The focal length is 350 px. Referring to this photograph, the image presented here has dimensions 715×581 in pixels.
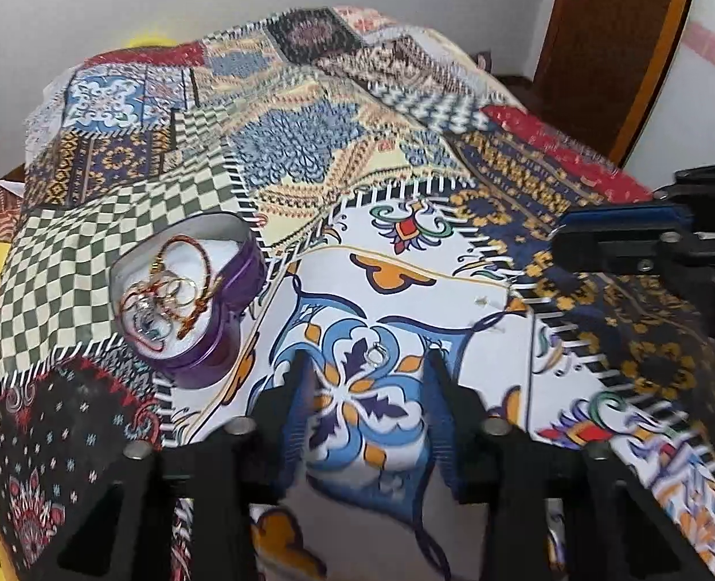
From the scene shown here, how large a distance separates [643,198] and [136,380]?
428 millimetres

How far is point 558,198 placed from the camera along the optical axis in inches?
9.31

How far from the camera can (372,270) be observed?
0.175m

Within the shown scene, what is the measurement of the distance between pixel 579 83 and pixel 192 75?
1.893 m

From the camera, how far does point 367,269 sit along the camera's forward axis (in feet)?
0.573

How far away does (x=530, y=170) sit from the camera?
26.3cm

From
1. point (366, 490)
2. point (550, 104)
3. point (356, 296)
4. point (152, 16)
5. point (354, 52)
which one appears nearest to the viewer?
point (366, 490)

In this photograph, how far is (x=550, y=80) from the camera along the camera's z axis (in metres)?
1.563

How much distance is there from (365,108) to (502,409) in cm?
27.0

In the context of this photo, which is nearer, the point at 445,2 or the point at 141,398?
the point at 141,398

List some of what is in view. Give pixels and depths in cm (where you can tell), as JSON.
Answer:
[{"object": "patchwork bedspread", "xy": [426, 257], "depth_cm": 18.2}, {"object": "purple heart-shaped tin", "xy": [215, 315], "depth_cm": 16.4}, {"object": "small silver ring", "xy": [376, 355]}]

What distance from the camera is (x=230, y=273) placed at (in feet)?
0.589

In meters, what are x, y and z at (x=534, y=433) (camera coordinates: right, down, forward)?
(0.064, 0.054, 0.111)

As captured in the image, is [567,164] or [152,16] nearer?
[567,164]

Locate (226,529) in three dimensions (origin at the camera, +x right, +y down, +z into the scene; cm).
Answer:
(-2.4, 4.3, 4.9)

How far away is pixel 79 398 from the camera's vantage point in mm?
160

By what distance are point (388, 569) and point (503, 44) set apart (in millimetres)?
2213

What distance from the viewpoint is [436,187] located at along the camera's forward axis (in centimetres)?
22.5
